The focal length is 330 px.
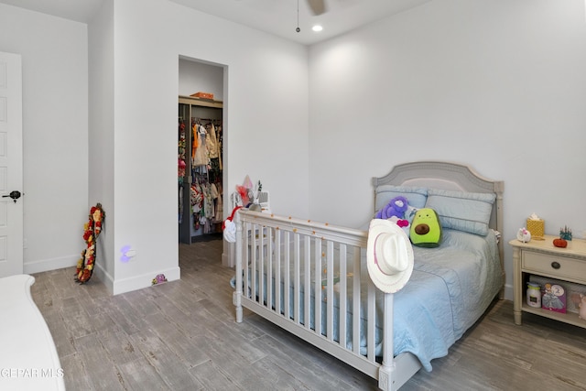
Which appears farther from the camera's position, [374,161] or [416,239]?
[374,161]

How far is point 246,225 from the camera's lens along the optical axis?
8.13ft

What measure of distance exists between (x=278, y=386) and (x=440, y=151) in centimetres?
267

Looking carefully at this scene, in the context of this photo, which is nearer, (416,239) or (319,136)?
(416,239)

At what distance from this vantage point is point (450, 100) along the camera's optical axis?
10.6ft

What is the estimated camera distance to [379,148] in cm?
385

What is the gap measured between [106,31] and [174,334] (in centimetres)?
294

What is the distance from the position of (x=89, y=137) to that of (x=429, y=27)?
4024mm

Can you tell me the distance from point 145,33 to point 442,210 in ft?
10.8

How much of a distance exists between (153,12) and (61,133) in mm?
1786

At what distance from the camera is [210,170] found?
17.0 feet

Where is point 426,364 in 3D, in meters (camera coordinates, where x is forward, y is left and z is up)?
(1.67, -0.68, -0.87)

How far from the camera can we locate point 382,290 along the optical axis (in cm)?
151

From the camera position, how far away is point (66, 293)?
309 cm

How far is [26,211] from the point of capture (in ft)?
11.8

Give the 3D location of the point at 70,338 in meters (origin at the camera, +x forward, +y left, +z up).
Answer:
(2.30, 1.57, -1.01)

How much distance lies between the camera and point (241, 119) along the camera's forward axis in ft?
13.0

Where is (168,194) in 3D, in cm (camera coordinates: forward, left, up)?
(340, 131, 1)

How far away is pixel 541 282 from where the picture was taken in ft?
8.68

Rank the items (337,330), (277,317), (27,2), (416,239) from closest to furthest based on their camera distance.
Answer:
(337,330), (277,317), (416,239), (27,2)

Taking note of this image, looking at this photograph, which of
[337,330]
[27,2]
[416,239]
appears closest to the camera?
[337,330]

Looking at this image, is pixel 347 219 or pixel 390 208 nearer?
pixel 390 208

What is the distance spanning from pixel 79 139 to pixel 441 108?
4.11m
